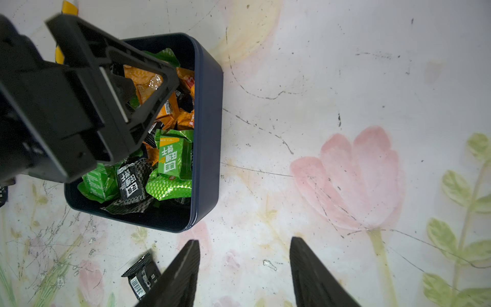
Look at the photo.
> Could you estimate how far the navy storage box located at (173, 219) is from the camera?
Approximately 199 mm.
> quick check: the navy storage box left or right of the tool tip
Left.
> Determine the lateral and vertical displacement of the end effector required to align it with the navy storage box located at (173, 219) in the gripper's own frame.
Left: 82 mm; down: 67 mm.
